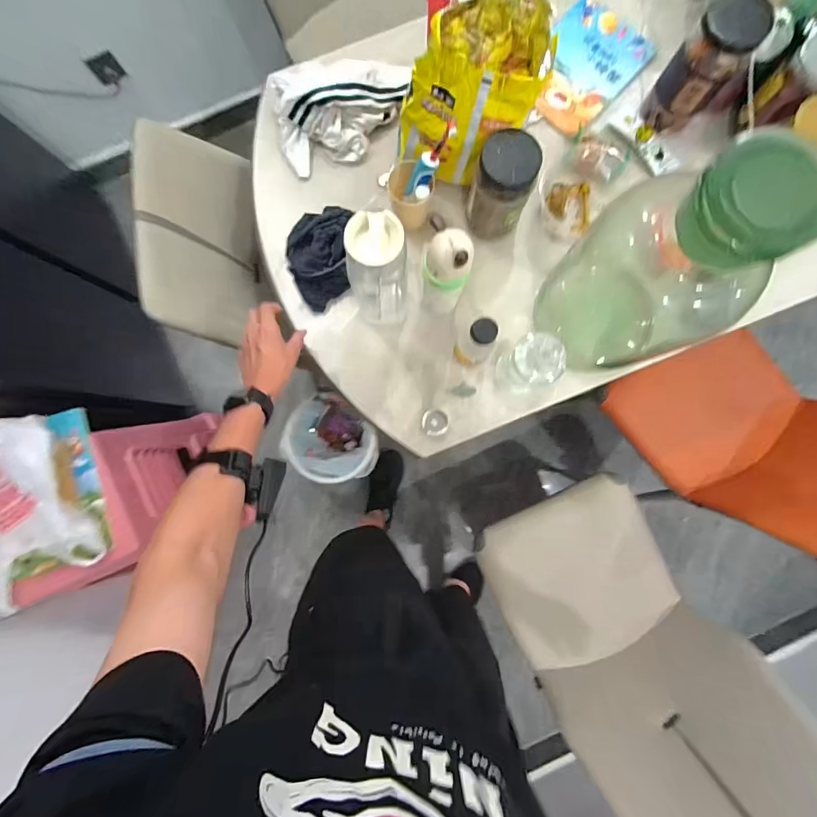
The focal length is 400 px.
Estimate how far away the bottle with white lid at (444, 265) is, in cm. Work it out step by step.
Endpoints: (455, 227), (437, 314)
Physical size ≈ 13.9 cm
Size in pixels = sqrt((455 - 437)^2 + (314 - 227)^2) = 89 px
Distance from the camera = focal length * physical size / size in pixels = 400 * 13.9 / 89 = 62.5 cm
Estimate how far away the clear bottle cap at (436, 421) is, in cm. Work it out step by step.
Endpoints: (434, 408), (434, 437)
Physical size ≈ 5.1 cm
Size in pixels = 437 - 408 = 29 px
Distance from the camera = focal length * physical size / size in pixels = 400 * 5.1 / 29 = 70.3 cm
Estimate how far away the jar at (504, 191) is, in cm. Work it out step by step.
Endpoints: (519, 128), (487, 240)
Physical size ≈ 19.3 cm
Size in pixels = sqrt((519 - 487)^2 + (240 - 128)^2) = 116 px
Distance from the camera = focal length * physical size / size in pixels = 400 * 19.3 / 116 = 66.6 cm
